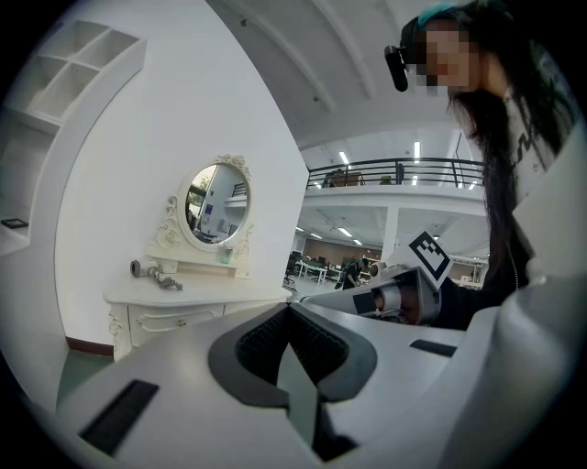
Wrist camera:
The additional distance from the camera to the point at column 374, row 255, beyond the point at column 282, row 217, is 4.40 meters.
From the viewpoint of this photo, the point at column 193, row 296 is 0.46 meters away.
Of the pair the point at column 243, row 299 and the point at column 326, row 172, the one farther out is the point at column 326, row 172.
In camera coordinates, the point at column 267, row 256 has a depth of 1.25 meters.
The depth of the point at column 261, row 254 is 1.19 meters.
